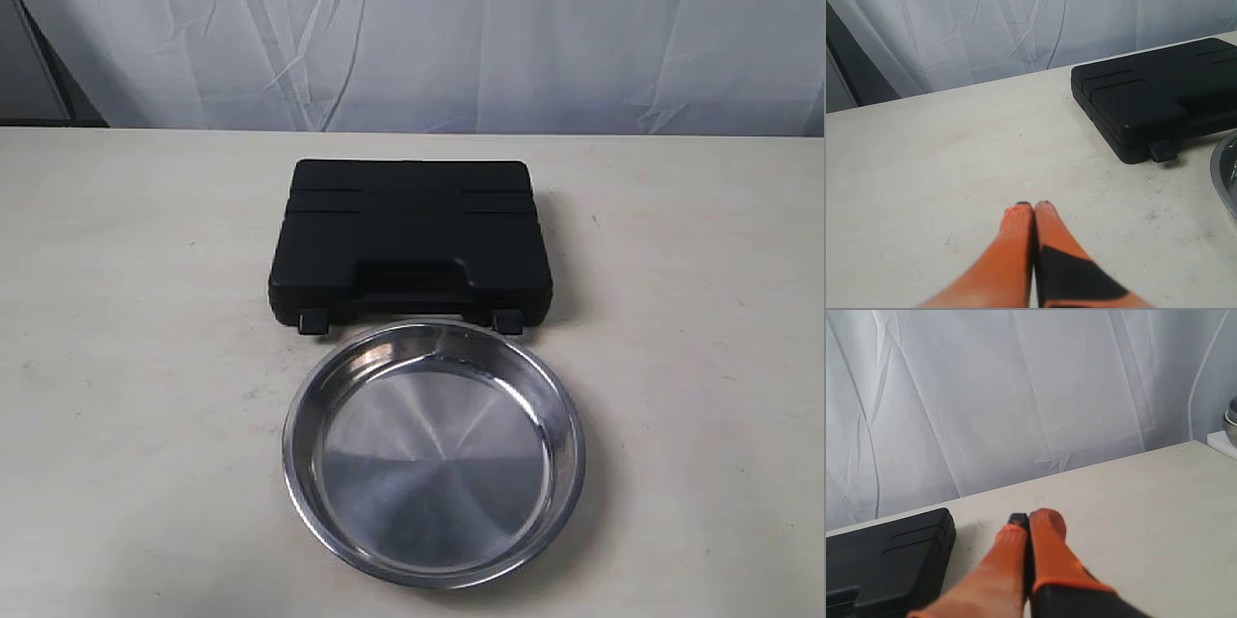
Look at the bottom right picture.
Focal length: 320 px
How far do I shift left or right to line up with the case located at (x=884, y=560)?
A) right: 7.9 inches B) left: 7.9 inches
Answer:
B) left: 7.9 inches
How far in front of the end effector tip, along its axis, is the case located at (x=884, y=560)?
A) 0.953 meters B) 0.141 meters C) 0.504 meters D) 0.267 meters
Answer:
D) 0.267 meters
